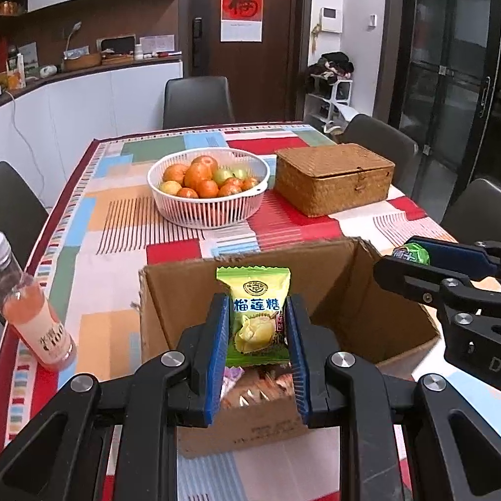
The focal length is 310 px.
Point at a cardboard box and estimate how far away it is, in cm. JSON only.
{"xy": [377, 325], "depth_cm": 30.5}
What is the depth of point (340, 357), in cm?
8.0
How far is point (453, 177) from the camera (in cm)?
147.4
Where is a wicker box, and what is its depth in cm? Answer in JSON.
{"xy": [325, 180], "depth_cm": 58.6}
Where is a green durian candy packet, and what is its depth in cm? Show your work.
Position in the image: (259, 290)
Endpoints: (252, 266), (255, 364)
Span in the image = √((255 − 252)² + (364 − 266)²) = 98 px
Actual span ≈ 4.2 cm
Distance from the camera = focal length × actual span ÷ span in the image = 310 × 4.2 ÷ 98 = 13.3 cm
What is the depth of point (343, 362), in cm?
7.8
